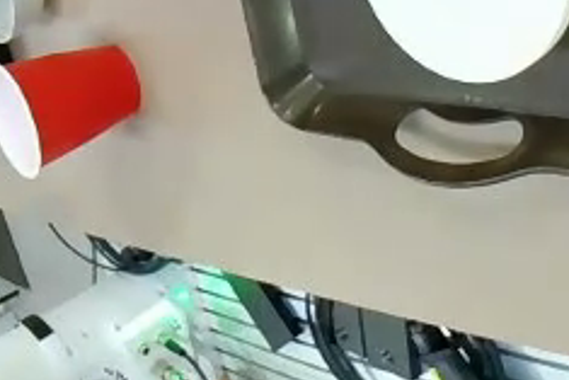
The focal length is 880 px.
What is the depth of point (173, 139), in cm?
70.9
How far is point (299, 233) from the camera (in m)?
0.625
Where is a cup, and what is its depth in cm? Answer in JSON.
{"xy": [59, 100], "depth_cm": 65.8}
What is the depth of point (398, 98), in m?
0.501
